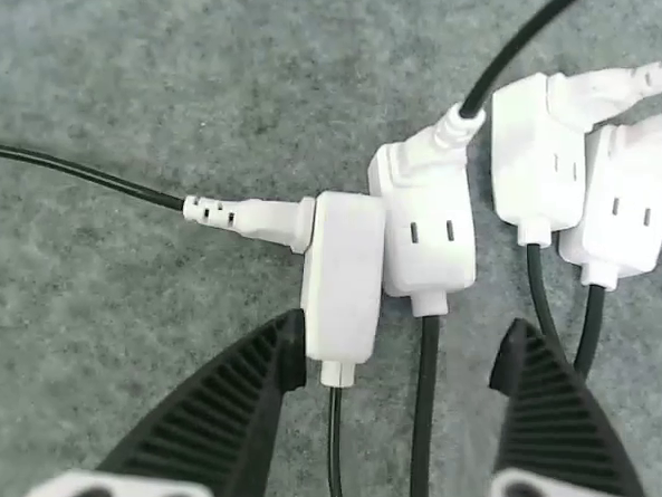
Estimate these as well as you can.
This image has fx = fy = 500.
- Work out how far the seated plug at <250, 214> is from the end socket at <343, 273>. Measure in cm.
- approximately 3.6 cm
- What's the z-distance of the end socket at <343, 273> from the camera in cm?
- approximately 14.7 cm
- From where this photo was taken, how far away is the seated plug at <250, 214> in cm?
- approximately 15.9 cm
